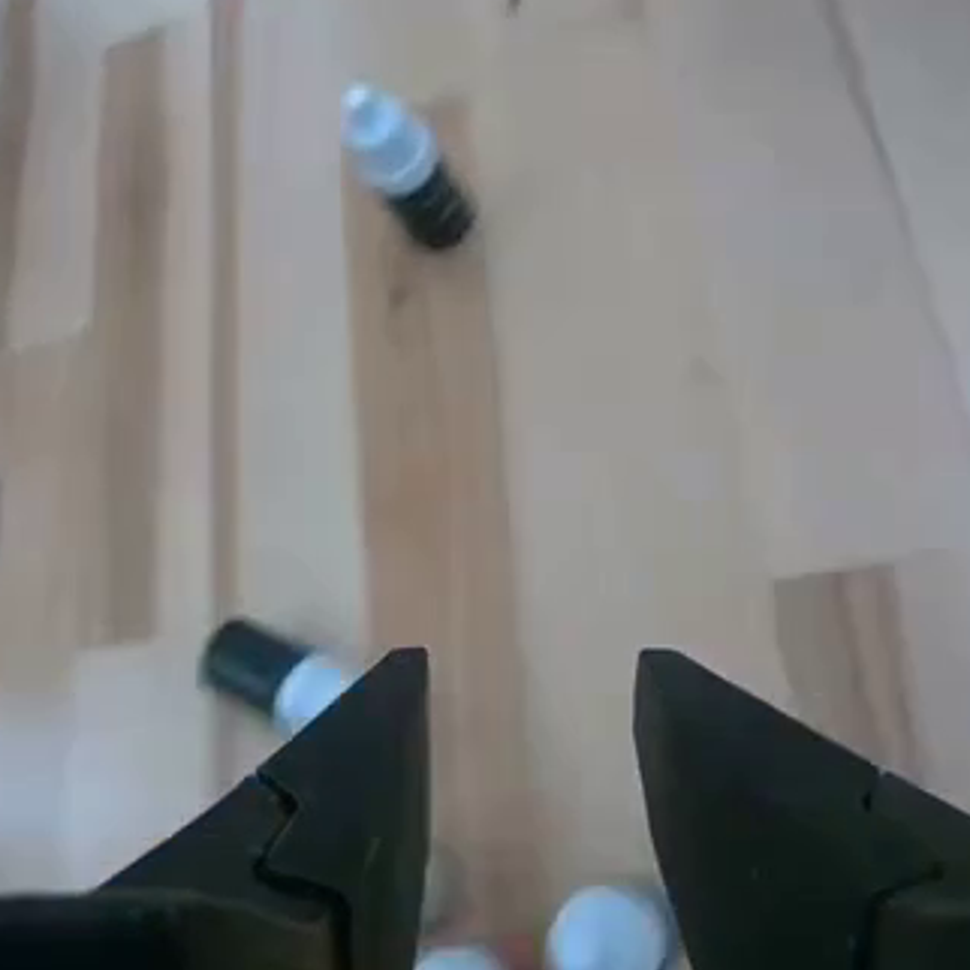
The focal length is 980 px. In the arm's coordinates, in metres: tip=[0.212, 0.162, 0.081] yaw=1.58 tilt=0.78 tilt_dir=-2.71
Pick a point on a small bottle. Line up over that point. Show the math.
Small bottle: at (387, 137)
Going straight down, the gripper lands at: (678, 764)
Gap right in the image ≈ -0.047 m
Gap up in the image ≈ 0.134 m
Image right, in the arm's axes = (cos(yaw), sin(yaw)) = (cos(1.58), sin(1.58)) = (-0.009, 1.000)
Image up, in the arm's axes = (-sin(yaw), cos(yaw)) = (-1.000, -0.009)
Move = gap right × image right + gap up × image up = -0.047 × (-0.009, 1.000) + 0.134 × (-1.000, -0.009) = (-0.134, -0.048) m
New position = tip + move = (0.212, 0.162) + (-0.134, -0.048) = (0.078, 0.114) m
Distance to move = √((-0.134)² + (-0.048)²) = 0.142 m
Already lined up (within 0.02 m)? 0.142 ≥ 0.02, so no
